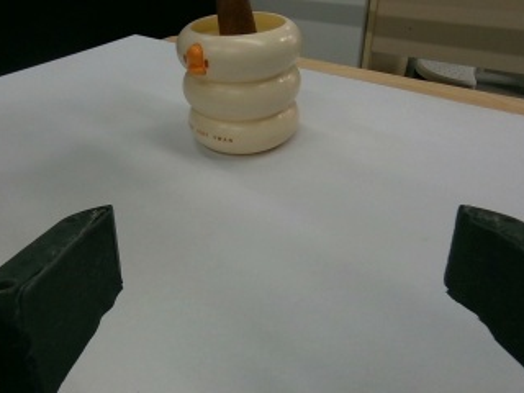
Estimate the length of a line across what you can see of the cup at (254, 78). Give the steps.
Actual size ≈ 9.7 cm
Endpoints: (184, 78), (300, 78)
Size in pixels = 300 - 184 = 116 px
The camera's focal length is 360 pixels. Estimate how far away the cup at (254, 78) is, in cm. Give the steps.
Distance from the camera = focal length × actual size / size in pixels = 360 × 9.7 / 116 = 30.1 cm
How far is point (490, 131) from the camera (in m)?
0.33
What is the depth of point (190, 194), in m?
0.28
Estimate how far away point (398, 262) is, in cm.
21.4
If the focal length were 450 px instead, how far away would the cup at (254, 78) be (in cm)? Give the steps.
Distance from the camera = focal length × actual size / size in pixels = 450 × 9.7 / 116 = 37.6 cm
